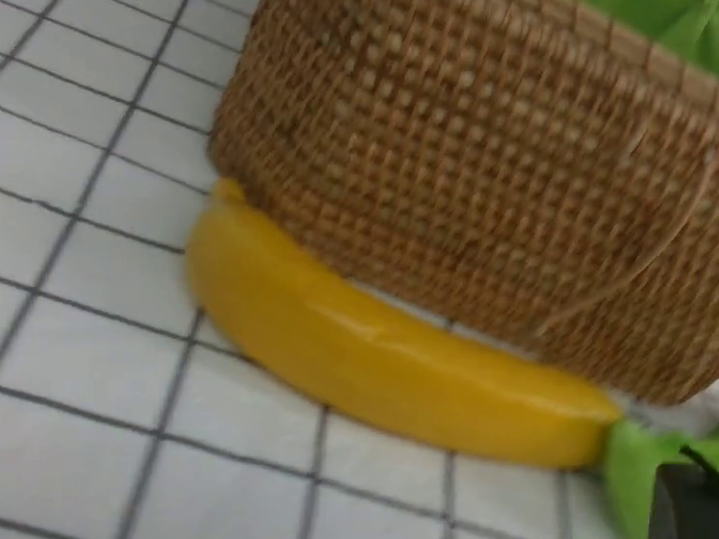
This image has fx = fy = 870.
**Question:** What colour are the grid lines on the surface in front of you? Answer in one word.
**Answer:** Black

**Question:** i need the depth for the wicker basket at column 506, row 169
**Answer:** 0.297 metres

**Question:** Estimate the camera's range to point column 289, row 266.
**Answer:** 0.277 metres

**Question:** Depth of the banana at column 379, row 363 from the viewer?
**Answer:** 0.272 metres

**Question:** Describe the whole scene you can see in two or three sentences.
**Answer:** A yellow banana, which looks like a toy, lies on a white surface marked with a grid of dark lines. Right behind it stands a brown woven basket, with something bright green showing at its top. In the bottom right corner there is another bright green item and part of something dark.

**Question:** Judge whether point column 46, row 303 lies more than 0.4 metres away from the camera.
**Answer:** no

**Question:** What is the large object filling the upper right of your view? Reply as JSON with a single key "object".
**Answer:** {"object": "woven wicker basket"}

